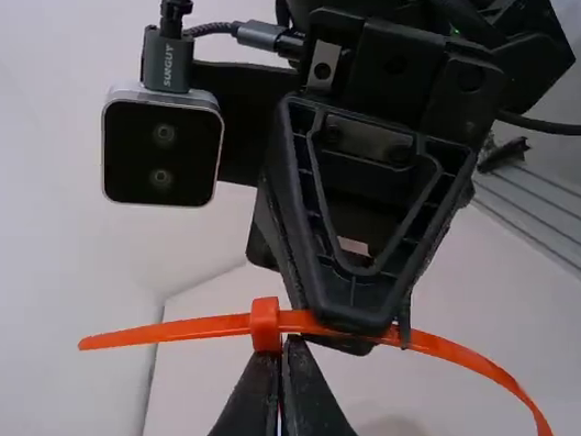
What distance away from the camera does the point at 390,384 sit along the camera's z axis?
22.10 inches

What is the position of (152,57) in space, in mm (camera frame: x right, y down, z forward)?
(-48, -55, 144)

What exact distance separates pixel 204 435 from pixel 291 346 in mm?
606

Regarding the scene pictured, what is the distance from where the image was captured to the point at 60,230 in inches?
28.49

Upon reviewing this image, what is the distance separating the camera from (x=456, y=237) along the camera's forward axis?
0.76 m

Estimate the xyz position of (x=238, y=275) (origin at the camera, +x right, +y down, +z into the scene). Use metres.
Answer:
(-0.115, 0.126, 0.952)

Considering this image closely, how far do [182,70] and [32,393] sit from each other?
52.2 cm

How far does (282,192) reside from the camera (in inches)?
4.64

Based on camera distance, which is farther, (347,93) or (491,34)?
(491,34)

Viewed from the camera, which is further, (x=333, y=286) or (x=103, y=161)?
(x=103, y=161)

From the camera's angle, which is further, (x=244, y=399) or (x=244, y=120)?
(x=244, y=120)

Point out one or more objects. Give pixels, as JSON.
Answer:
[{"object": "thin orange plastic cable tie", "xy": [265, 323]}]

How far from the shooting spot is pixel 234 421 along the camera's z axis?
0.202 ft

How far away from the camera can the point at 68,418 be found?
1.795ft

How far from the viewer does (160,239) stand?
92.3 centimetres

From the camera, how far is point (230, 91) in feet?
0.53

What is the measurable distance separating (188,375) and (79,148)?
47.3 centimetres

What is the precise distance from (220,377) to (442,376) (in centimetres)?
34.6
